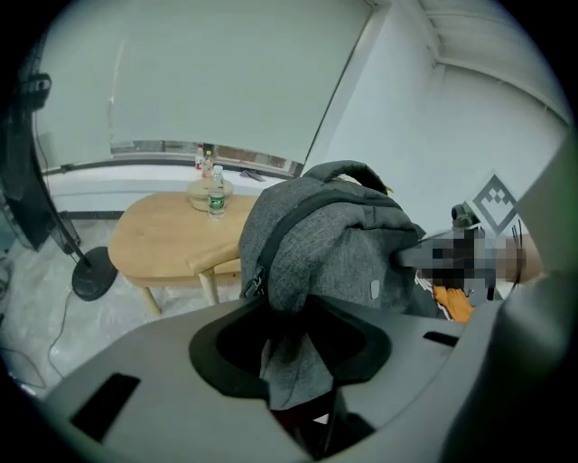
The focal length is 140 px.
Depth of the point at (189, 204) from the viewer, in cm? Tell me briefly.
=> Looks like 70.8 centimeters.
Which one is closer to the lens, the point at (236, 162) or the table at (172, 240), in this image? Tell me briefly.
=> That's the table at (172, 240).
